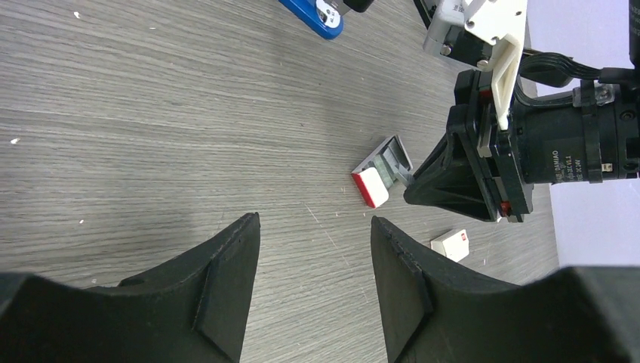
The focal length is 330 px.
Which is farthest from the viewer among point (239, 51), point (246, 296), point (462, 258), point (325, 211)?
point (462, 258)

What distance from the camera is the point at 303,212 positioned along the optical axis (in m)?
0.25

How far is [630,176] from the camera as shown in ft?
0.58

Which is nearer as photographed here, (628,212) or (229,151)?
(229,151)

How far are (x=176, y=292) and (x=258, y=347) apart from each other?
0.568 feet

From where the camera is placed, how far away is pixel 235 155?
218 mm

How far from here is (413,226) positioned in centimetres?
34.2

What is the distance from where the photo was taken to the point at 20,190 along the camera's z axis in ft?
0.48

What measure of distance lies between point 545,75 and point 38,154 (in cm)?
46.5

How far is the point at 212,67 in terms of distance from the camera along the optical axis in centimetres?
21.5

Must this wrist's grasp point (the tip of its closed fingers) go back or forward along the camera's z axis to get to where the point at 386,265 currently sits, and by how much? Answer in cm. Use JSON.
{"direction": "back", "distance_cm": 3.7}

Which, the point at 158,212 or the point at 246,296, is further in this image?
the point at 158,212

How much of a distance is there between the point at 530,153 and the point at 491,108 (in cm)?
3.8

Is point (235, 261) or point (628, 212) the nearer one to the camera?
point (235, 261)

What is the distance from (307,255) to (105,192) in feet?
0.46

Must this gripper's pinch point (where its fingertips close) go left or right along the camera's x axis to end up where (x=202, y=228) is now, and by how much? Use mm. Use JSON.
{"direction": "left", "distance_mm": 69}

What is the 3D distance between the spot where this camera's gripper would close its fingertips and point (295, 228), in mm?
97

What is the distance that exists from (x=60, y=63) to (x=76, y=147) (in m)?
0.04

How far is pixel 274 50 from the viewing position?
0.820 feet

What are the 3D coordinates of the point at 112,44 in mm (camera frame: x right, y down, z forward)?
(-114, -76, 177)

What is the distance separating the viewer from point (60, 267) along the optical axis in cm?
15.2

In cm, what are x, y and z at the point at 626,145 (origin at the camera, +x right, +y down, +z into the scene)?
(16.2, -2.0, 17.1)

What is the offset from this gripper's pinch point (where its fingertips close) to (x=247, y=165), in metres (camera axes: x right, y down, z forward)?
(-0.047, -0.030, 0.075)

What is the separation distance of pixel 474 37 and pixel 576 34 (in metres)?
0.73

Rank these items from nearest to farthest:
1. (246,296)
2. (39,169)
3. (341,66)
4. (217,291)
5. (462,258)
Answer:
(217,291)
(246,296)
(39,169)
(341,66)
(462,258)

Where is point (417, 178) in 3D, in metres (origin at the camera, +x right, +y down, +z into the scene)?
(0.083, -0.005, 0.275)

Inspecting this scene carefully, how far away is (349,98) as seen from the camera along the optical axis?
0.986 ft
